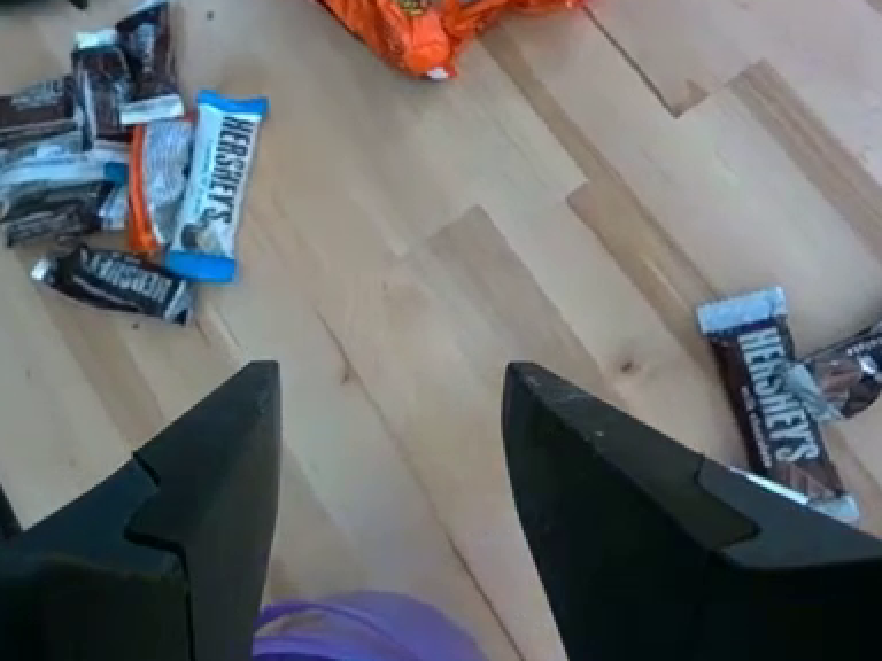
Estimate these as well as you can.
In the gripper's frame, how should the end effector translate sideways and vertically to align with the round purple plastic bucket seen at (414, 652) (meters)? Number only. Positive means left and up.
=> -0.013, -0.143
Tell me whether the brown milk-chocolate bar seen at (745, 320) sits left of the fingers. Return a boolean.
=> false
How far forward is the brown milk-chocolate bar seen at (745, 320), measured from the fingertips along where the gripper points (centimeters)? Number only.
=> 17.3
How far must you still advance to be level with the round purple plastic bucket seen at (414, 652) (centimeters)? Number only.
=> 8.8
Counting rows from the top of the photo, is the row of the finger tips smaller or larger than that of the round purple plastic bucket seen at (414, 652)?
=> smaller
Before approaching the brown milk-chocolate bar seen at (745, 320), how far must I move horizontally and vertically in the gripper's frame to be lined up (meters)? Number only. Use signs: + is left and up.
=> -0.148, -0.062
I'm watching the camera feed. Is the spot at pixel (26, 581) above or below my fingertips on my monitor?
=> below
